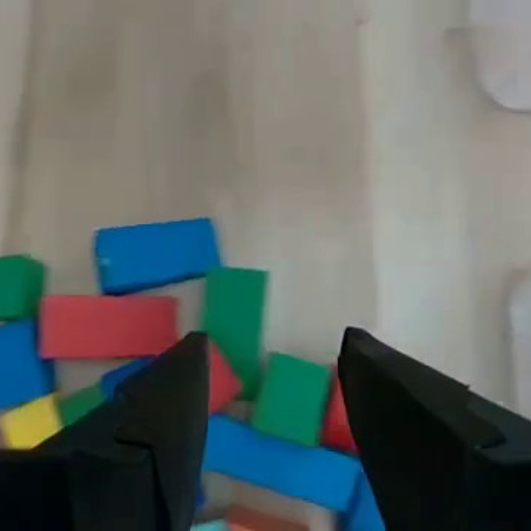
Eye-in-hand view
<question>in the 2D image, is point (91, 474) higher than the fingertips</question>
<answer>no</answer>
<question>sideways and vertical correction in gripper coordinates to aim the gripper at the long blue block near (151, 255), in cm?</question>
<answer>5.1 centimeters left; 2.1 centimeters down</answer>
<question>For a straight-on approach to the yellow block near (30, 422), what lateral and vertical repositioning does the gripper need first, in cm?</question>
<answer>10.6 centimeters left; 9.0 centimeters down</answer>
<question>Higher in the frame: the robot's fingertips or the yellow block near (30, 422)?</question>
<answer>the robot's fingertips</answer>
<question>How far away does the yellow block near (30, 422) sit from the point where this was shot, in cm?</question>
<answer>22.3 centimeters</answer>
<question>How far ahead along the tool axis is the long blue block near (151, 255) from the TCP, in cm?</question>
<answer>12.6 centimeters</answer>
